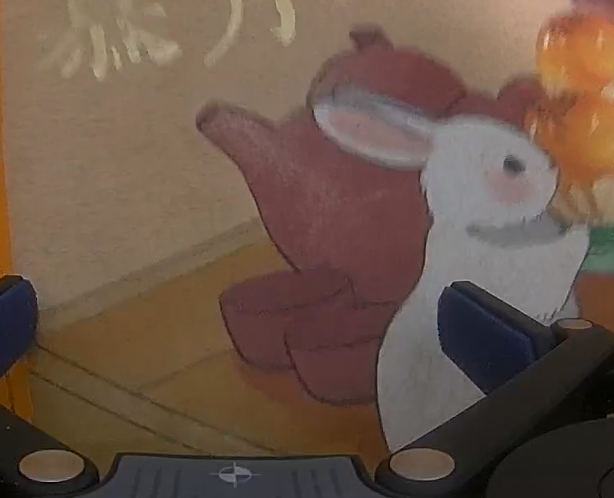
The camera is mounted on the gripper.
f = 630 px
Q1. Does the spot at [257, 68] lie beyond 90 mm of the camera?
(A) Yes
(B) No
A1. A

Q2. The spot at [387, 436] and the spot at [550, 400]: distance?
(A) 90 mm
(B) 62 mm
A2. A

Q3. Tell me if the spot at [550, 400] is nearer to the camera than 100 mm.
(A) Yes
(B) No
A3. A

